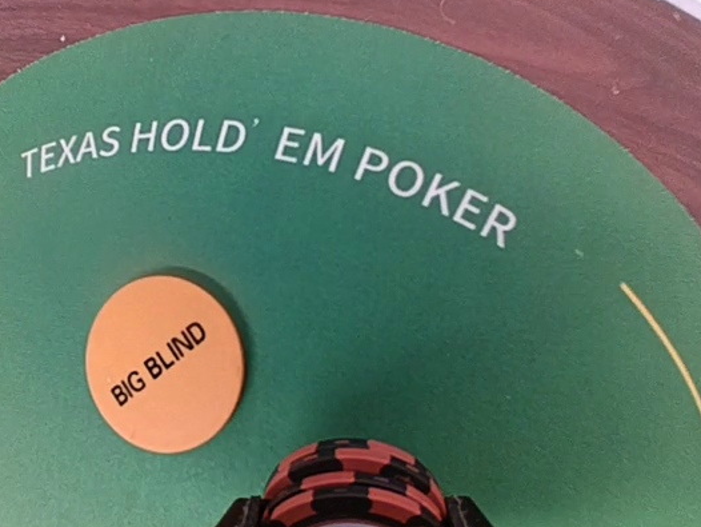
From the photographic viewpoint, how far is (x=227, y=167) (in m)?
0.126

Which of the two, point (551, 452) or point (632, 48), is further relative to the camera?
point (632, 48)

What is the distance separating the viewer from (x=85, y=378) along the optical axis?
0.384 ft

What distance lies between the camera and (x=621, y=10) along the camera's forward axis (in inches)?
5.44

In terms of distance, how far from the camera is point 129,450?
0.371ft

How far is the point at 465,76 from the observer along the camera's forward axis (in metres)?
0.129

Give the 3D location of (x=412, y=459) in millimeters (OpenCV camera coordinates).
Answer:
(13, 41, 88)

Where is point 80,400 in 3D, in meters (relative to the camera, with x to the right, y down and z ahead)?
(-0.082, 0.041, 0.116)

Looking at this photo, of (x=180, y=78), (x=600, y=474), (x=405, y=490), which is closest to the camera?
(x=405, y=490)

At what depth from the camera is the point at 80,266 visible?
12.3 centimetres

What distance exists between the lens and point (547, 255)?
119 millimetres

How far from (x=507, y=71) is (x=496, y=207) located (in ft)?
0.155

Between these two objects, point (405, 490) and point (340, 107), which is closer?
point (405, 490)

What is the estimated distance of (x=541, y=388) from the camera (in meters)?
0.113

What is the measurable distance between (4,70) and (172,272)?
0.131 m

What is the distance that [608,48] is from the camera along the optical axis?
0.134 m

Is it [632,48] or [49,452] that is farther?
[632,48]

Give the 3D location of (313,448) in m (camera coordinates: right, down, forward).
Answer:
(-0.008, 0.038, 0.088)

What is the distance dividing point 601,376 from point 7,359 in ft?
0.613

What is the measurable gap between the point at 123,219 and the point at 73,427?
0.066 meters

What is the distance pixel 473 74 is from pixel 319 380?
0.102 metres

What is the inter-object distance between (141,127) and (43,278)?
0.191 ft

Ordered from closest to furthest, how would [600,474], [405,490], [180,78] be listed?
[405,490] < [600,474] < [180,78]
